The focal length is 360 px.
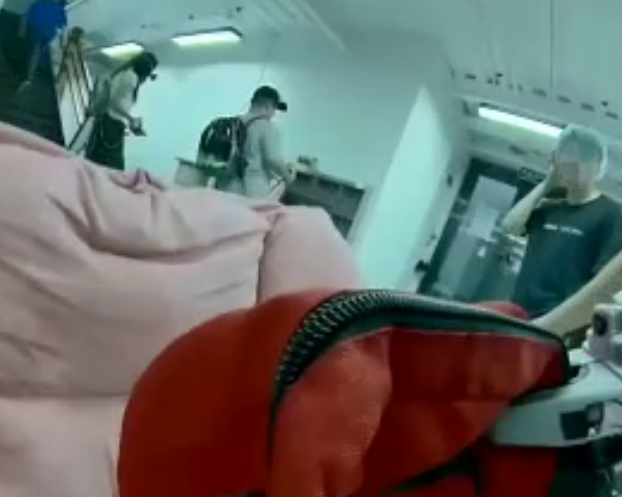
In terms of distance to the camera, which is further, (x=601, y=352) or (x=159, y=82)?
(x=159, y=82)

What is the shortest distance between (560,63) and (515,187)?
7.070ft

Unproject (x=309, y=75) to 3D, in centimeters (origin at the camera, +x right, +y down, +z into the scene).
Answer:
(1.2, -187.1, 384.9)

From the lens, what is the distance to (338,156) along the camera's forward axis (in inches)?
141.86

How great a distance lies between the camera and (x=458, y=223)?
195.73 inches

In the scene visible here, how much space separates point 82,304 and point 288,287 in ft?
0.91

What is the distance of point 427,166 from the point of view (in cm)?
402.4

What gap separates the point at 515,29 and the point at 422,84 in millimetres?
939

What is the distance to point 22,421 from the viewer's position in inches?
8.34

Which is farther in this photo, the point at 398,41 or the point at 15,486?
the point at 398,41

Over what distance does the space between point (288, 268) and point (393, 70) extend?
138.23 inches

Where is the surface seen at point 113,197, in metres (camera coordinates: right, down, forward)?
(-0.180, -0.054, 0.310)

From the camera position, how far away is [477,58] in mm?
3325

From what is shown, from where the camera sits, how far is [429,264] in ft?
16.55

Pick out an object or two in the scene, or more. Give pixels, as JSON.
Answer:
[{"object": "red fabric", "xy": [388, 414]}]

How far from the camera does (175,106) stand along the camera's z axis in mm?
4767

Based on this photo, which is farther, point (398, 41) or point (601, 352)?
point (398, 41)

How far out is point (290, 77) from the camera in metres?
3.95
